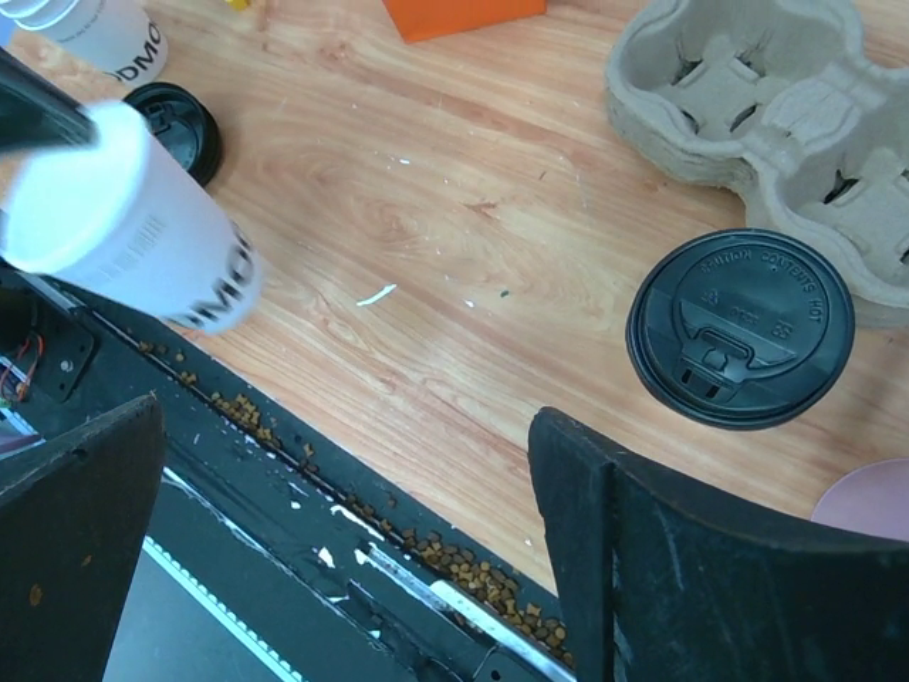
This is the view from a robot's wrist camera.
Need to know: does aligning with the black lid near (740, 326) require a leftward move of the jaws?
No.
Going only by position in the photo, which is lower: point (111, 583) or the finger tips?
In the photo, point (111, 583) appears lower than the finger tips.
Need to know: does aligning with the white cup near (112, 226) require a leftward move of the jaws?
Yes.
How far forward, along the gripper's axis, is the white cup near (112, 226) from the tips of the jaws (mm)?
Around 114 mm forward.
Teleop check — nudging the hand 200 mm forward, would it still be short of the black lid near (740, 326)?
No.
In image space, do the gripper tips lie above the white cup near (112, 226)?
No.
